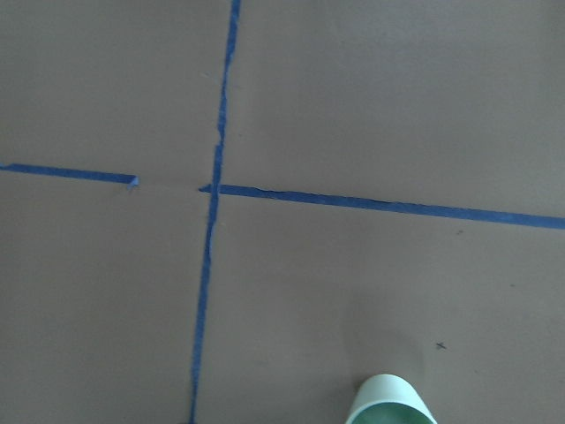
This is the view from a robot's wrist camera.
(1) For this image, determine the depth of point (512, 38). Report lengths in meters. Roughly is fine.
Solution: 0.38
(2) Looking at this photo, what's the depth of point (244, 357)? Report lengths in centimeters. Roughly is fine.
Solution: 42
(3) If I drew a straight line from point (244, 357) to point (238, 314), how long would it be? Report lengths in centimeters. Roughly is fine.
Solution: 4
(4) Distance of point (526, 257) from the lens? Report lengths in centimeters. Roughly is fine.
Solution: 37
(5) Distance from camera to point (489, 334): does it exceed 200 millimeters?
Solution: yes
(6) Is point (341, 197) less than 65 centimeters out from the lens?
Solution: yes
